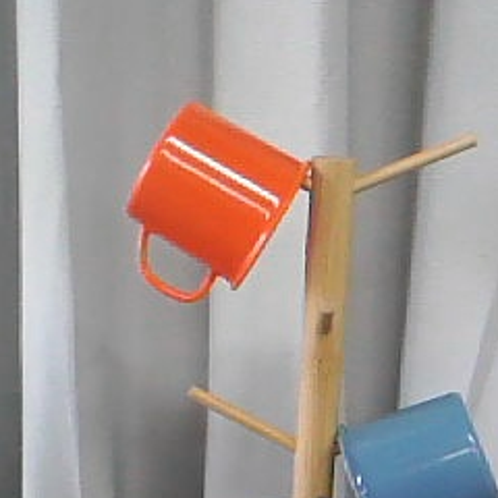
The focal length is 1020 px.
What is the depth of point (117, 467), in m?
0.758
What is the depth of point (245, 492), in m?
0.729
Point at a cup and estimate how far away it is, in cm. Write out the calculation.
Position in the image: (216, 189)
Endpoints: (140, 176), (264, 244)
Span in pixels = √((264 − 140)² + (244 − 176)²) = 141 px
Physical span ≈ 6.7 cm
Distance from the camera = focal length × physical span ÷ span in pixels = 1020 × 6.7 ÷ 141 = 48.5 cm
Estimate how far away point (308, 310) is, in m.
0.511
